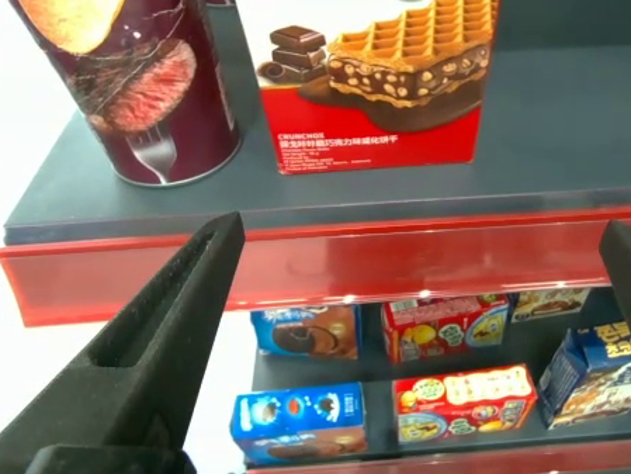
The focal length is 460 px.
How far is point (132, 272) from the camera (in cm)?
20.7
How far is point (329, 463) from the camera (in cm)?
50.0
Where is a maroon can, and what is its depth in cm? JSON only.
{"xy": [129, 49], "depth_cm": 17.5}
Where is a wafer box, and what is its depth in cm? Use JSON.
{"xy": [371, 68], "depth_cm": 18.3}
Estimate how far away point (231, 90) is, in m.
0.27
